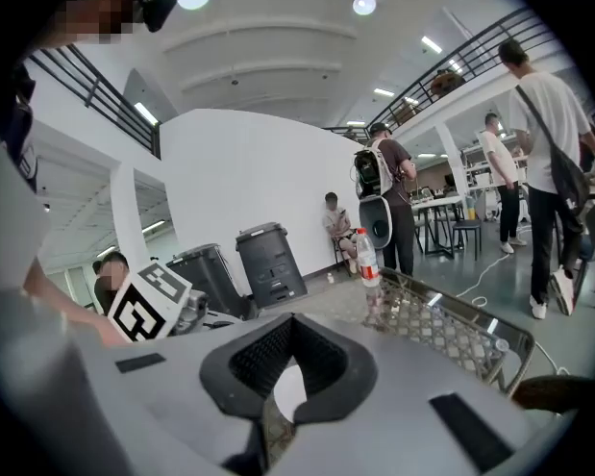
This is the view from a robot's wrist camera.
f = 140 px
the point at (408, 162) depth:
0.9 m.
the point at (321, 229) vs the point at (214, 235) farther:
The point at (321, 229).
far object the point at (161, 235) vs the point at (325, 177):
The point at (161, 235).
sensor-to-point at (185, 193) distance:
1.8 m.
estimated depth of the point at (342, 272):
2.2 m.
